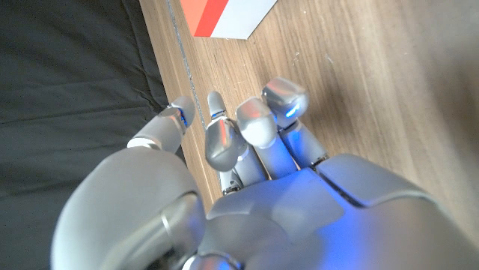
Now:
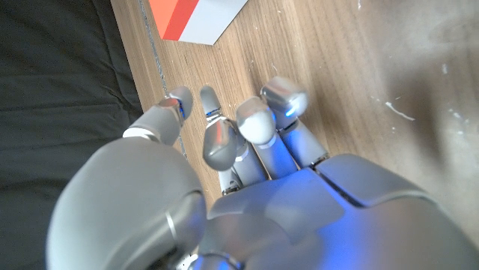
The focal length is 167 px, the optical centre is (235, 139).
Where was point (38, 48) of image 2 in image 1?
[80, 57]
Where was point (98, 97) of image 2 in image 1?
[131, 100]
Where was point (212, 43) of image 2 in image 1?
[245, 37]
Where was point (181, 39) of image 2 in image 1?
[212, 36]
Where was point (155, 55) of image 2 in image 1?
[183, 56]
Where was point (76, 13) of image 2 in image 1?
[111, 21]
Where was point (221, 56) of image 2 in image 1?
[256, 51]
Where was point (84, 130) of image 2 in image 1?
[120, 132]
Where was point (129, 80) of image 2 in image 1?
[158, 83]
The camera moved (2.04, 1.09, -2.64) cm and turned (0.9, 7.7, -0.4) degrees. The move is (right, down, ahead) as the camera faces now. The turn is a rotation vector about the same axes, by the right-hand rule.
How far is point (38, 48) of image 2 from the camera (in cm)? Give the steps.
Same point in image 1: (80, 57)
Lens distortion: small, but non-square pixels can throw off triangulation
Depth by eye ≈ 48.8 cm
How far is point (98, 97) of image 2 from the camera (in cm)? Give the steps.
Same point in image 1: (131, 100)
Lens distortion: small
With the camera's turn undone = (131, 100) rotated by (-0.9, -7.7, 0.4) degrees = (98, 98)
Shift in y = 98 - 97 = 1 px, too small to triangulate
Depth by eye ≈ 57.6 cm
